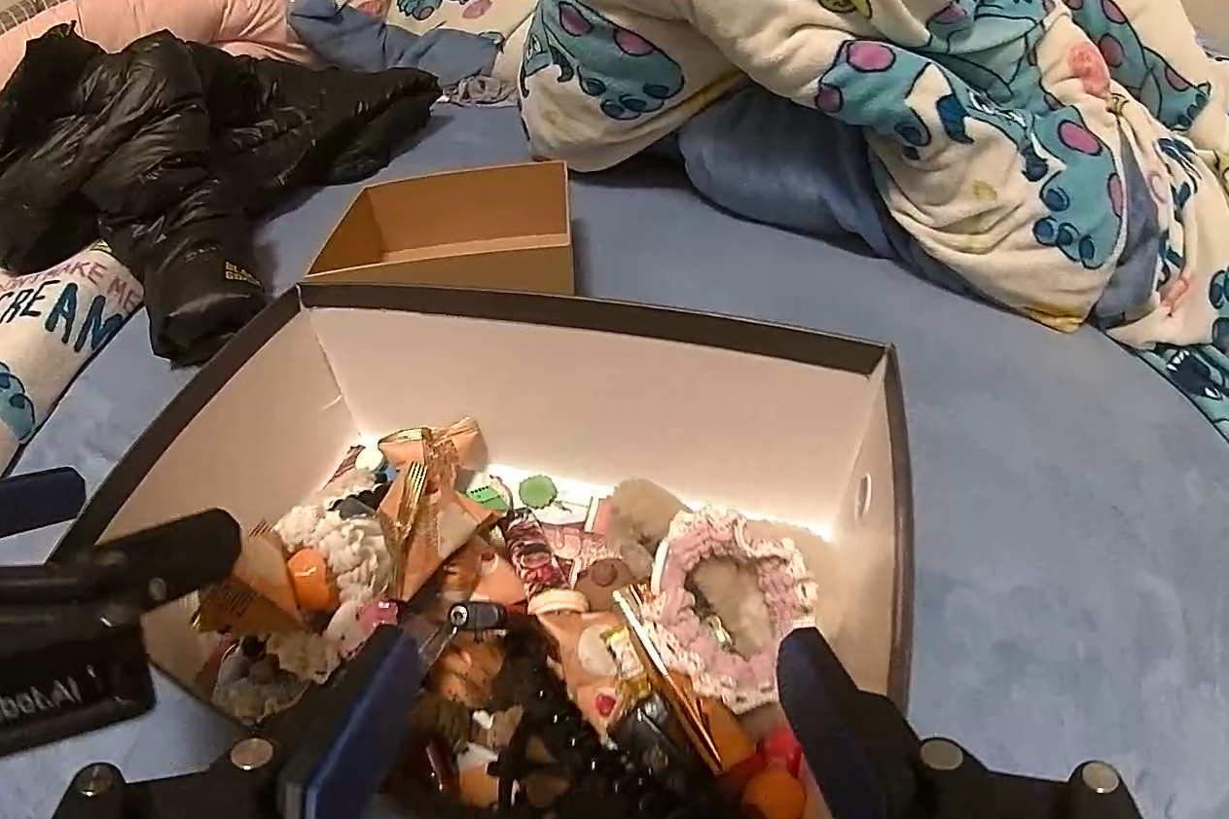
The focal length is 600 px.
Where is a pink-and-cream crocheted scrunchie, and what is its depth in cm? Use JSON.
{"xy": [701, 533], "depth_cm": 21.3}
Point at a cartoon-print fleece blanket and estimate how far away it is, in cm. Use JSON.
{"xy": [911, 10], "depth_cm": 32.1}
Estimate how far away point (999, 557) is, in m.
0.275
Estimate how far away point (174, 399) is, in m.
0.230
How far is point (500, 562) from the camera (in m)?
0.269
